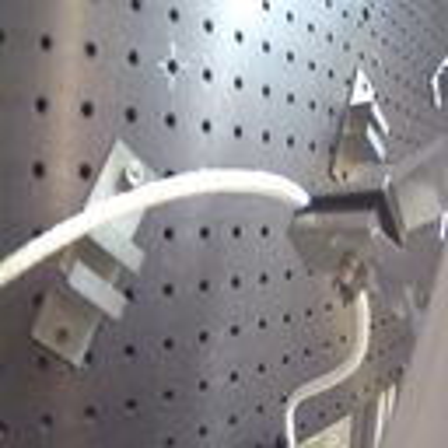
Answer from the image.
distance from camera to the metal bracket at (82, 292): 15.1cm.
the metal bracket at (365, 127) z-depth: 29.1cm.
